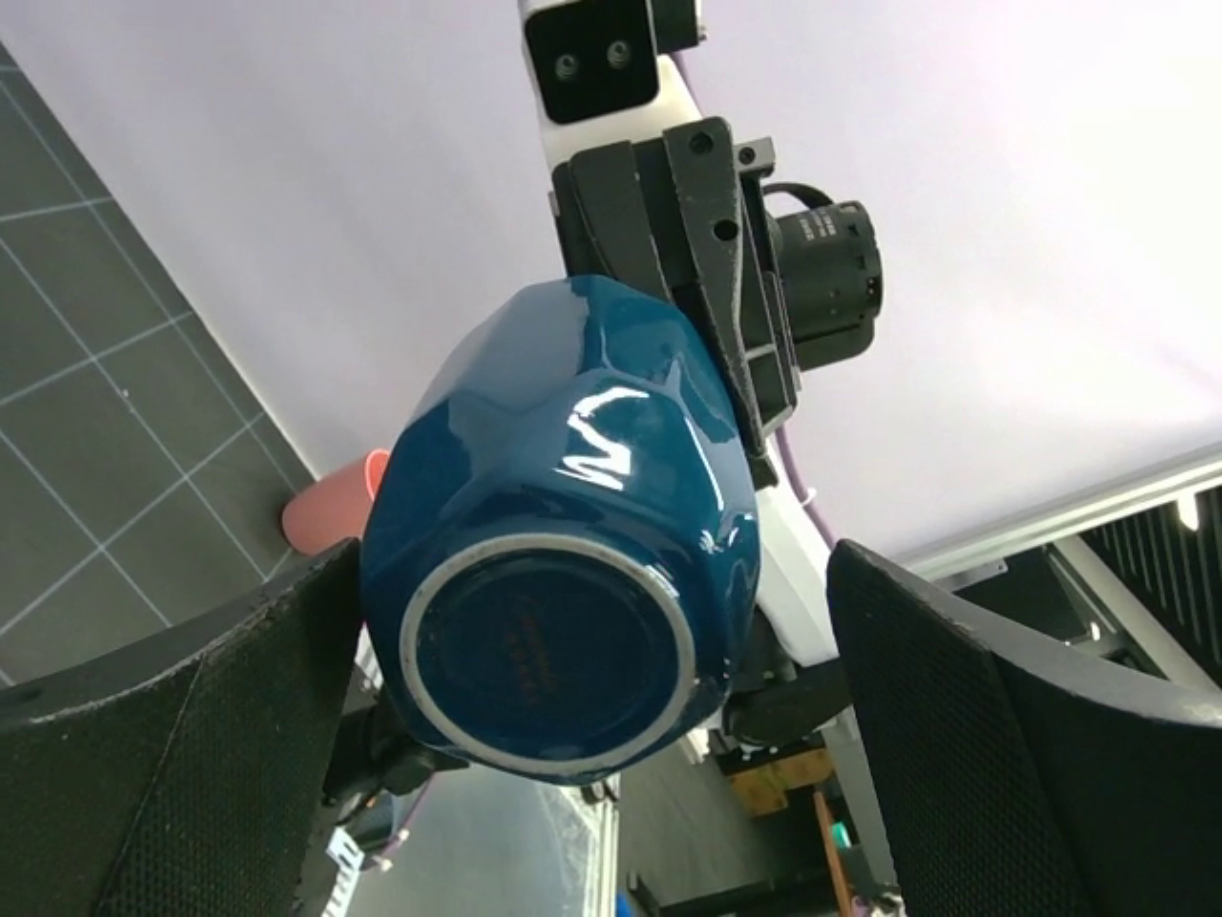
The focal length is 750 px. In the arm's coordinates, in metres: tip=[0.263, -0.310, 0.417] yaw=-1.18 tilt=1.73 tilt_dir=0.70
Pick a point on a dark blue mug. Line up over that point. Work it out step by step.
Dark blue mug: at (566, 574)
Where the gripper would land: (596, 554)
Error right in the image ≈ -0.021 m
Error up in the image ≈ -0.032 m
Image right, in the arm's axes = (cos(yaw), sin(yaw)) = (cos(-1.18), sin(-1.18)) = (0.381, -0.925)
Image up, in the arm's axes = (-sin(yaw), cos(yaw)) = (0.925, 0.381)
Move = error right · image right + error up · image up = -0.021 · (0.381, -0.925) + (-0.032) · (0.925, 0.381) = (-0.038, 0.007) m
New position = tip + move = (0.263, -0.310) + (-0.038, 0.007) = (0.225, -0.303) m
Distance to move = √((-0.038)² + 0.007²) = 0.039 m
Lined up before moving (within 0.02 m)? 0.039 ≥ 0.02, so no
